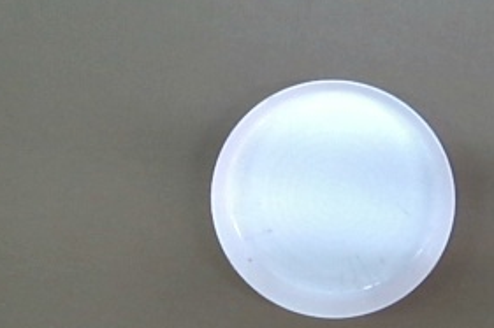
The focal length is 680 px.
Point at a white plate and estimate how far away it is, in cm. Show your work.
Pixel: (333, 192)
Opposite edges: (211, 199), (454, 199)
Apparent span = 454 - 211 = 243 px
Physical span ≈ 18.6 cm
Depth = focal length × physical span / apparent span = 680 × 18.6 / 243 = 52.0 cm
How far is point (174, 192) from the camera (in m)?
0.541
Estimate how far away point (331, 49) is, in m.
0.521
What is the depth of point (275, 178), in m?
0.532
